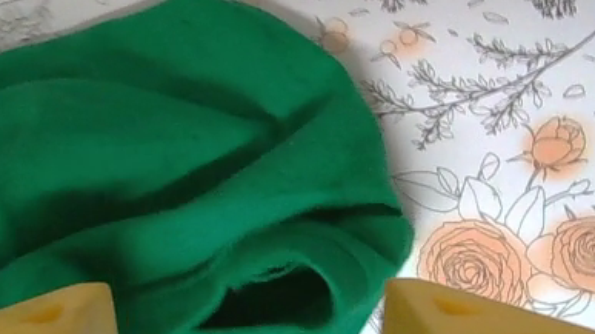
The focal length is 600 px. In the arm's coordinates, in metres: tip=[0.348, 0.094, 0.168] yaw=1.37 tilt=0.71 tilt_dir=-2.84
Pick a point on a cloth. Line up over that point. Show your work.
Cloth: pixel (177, 153)
Spot straight below the gripper: (389, 236)
Gap right in the picture ≈ -0.078 m
Gap up in the picture ≈ 0.032 m
Picture right, in the arm's axes = (cos(yaw), sin(yaw)) = (cos(1.37), sin(1.37)) = (0.199, 0.980)
Picture up, in the arm's axes = (-sin(yaw), cos(yaw)) = (-0.980, 0.199)
Move = gap right × picture right + gap up × picture up = -0.078 × (0.199, 0.980) + 0.032 × (-0.980, 0.199) = (-0.047, -0.070) m
Goal = tip + move = (0.348, 0.094) + (-0.047, -0.070) = (0.301, 0.024) m
Length of the move = √((-0.047)² + (-0.070)²) = 0.084 m
Lined up before moving (within 0.02 m)? 0.084 ≥ 0.02, so no
